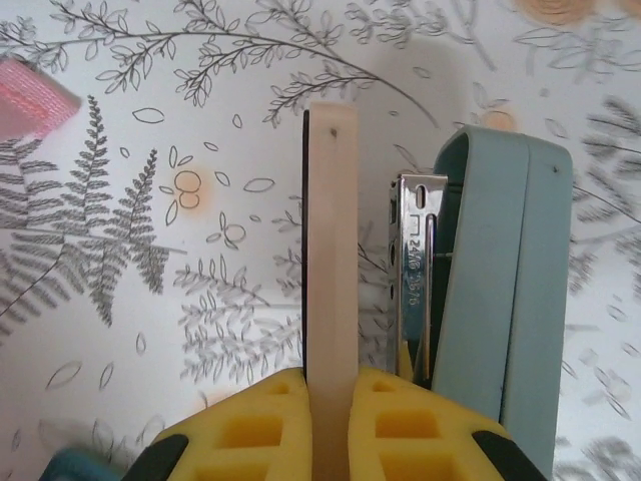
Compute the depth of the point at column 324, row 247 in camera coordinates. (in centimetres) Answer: 8.1 centimetres
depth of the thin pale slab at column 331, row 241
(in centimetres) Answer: 8.1 centimetres
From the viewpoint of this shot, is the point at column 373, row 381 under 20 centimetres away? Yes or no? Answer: yes
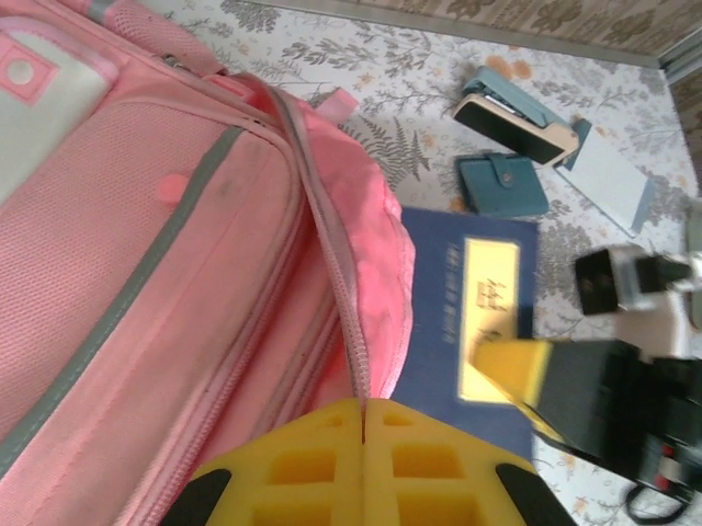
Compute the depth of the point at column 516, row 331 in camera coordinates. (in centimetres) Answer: 24.5 centimetres
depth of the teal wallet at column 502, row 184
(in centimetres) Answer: 48.2 centimetres
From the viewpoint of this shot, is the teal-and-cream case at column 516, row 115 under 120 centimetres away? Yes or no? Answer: yes
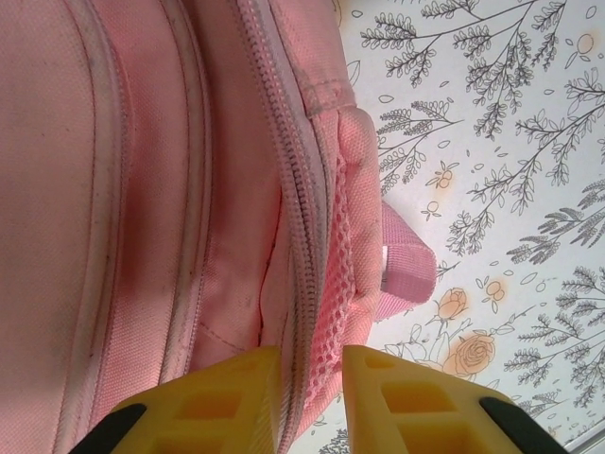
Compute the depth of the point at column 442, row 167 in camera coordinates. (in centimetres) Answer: 18.0 centimetres
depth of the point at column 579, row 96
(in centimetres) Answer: 18.6 centimetres
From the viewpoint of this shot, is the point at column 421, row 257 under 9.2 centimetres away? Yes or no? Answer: no
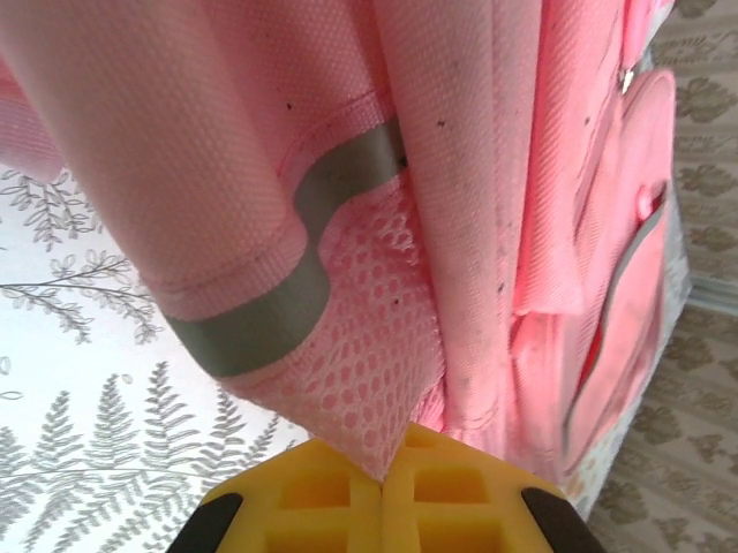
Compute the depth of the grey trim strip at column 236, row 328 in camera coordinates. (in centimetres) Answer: 5.3 centimetres
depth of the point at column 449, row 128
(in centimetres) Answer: 6.5 centimetres
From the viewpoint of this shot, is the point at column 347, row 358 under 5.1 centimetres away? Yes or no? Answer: no
